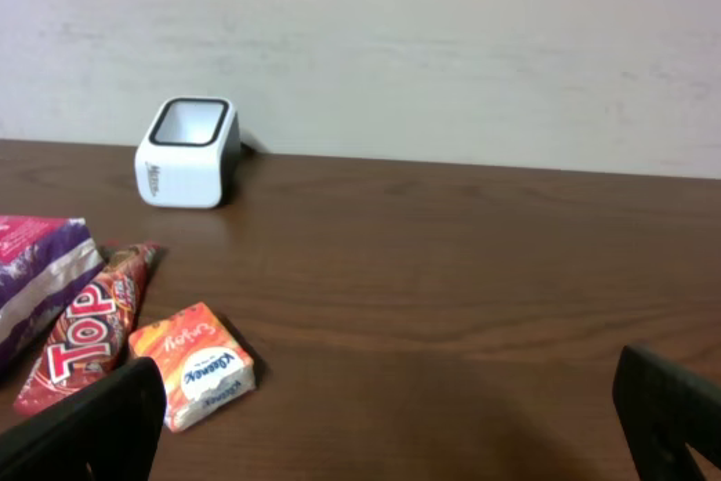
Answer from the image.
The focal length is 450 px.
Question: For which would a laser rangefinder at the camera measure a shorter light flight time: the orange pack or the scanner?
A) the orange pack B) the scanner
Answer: A

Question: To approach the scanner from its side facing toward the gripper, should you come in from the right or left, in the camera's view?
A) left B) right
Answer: B

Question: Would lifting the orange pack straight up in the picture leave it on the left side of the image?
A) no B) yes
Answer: B

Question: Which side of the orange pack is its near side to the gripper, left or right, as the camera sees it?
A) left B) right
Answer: B

